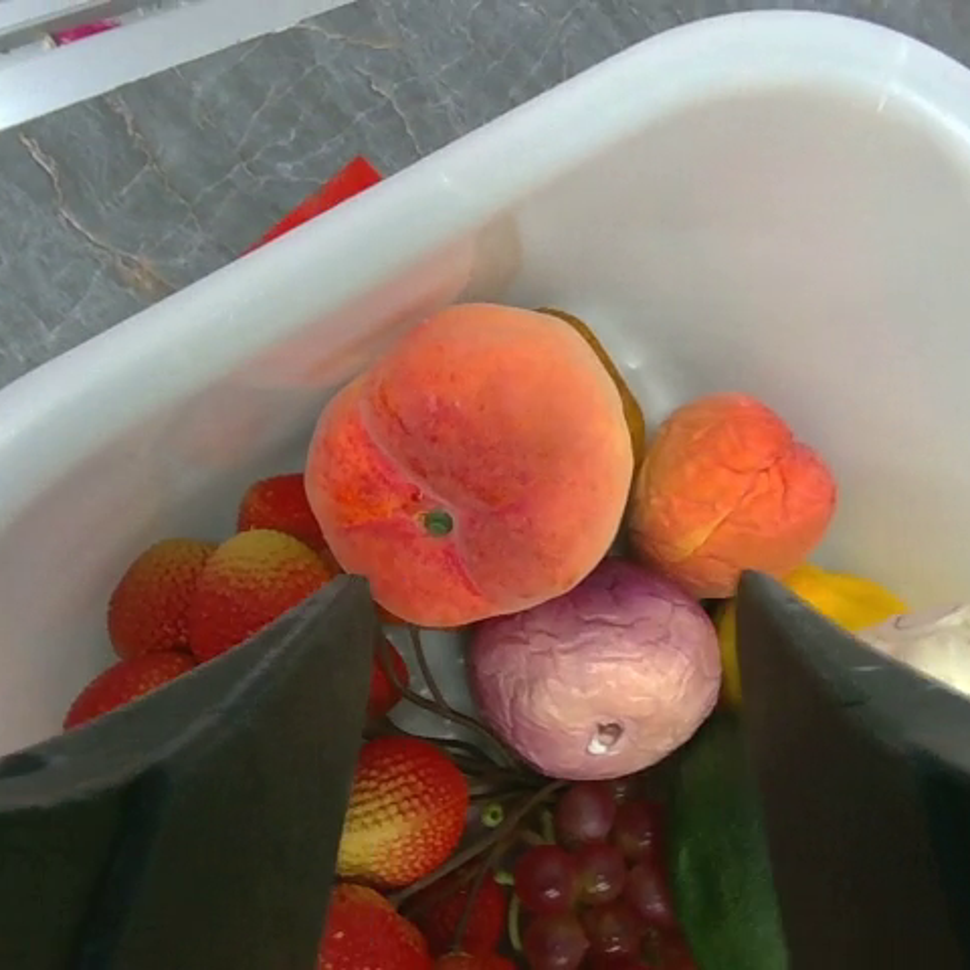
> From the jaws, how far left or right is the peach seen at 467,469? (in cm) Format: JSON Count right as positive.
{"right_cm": -1.8}
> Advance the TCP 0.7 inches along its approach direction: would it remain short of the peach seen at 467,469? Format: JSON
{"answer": true}
